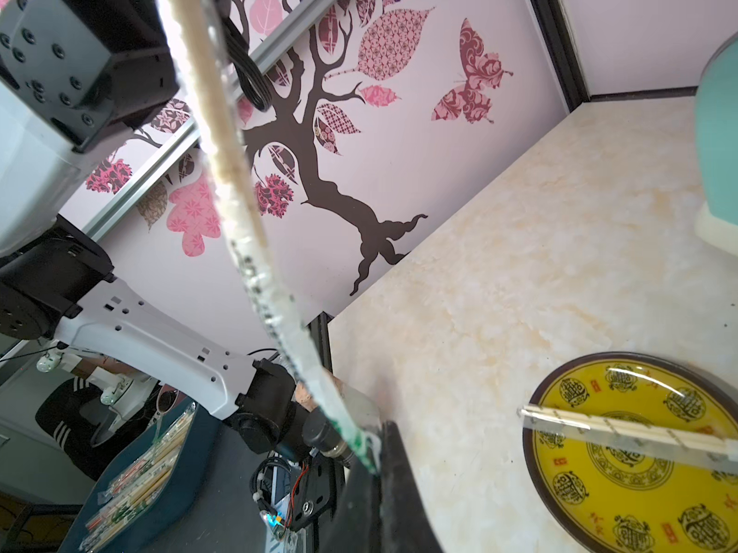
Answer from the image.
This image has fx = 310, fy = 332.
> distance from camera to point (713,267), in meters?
Seen from the camera, point (713,267) lies at a depth of 0.283 meters.
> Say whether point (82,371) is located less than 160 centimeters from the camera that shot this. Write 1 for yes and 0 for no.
1
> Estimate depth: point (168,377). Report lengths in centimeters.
The distance between the lens and point (168,377) is 36.1 centimeters.
